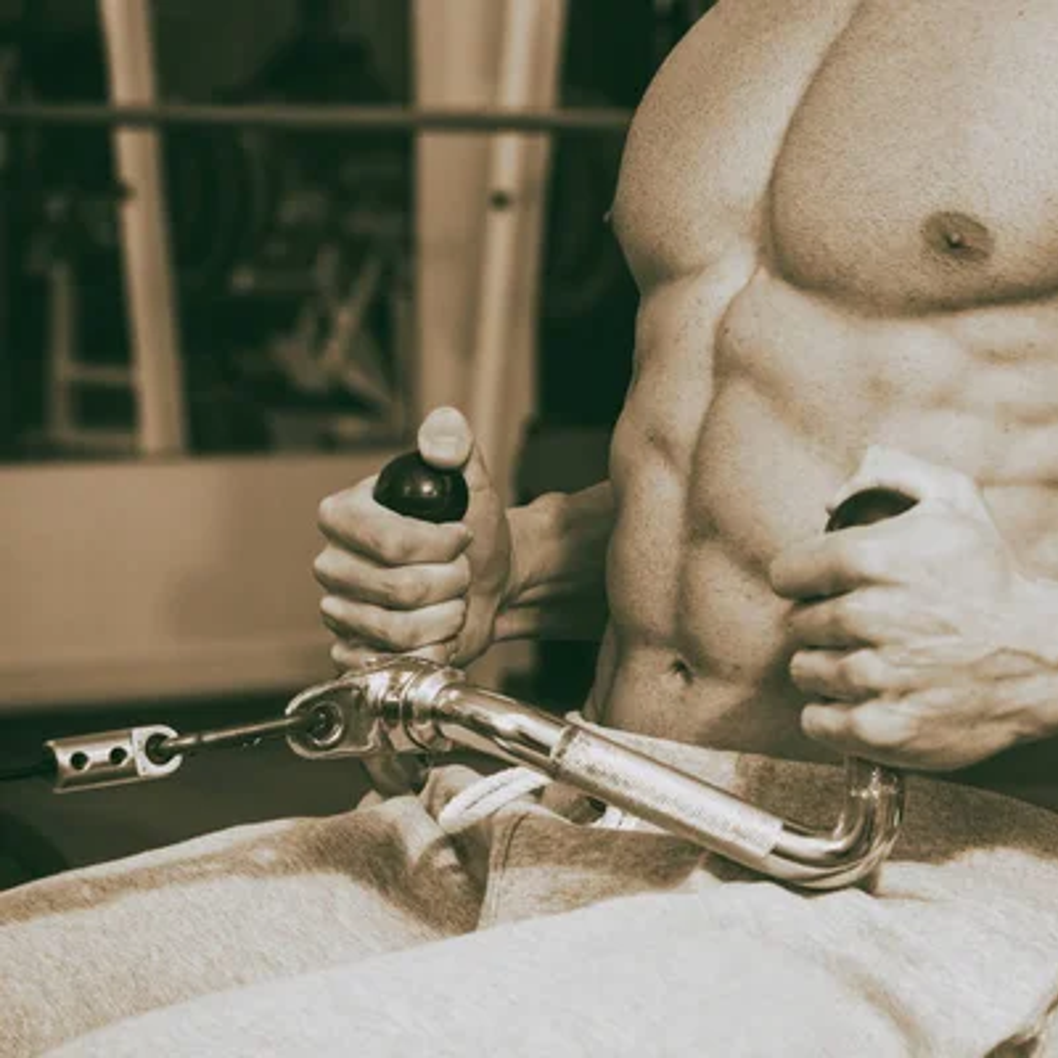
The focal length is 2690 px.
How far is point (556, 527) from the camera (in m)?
1.29
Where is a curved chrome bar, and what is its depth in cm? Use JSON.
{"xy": [601, 771], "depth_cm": 100.5}
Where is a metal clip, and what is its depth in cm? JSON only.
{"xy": [109, 757], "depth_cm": 100.1}
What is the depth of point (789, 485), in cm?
110.8
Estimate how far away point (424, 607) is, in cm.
114.3
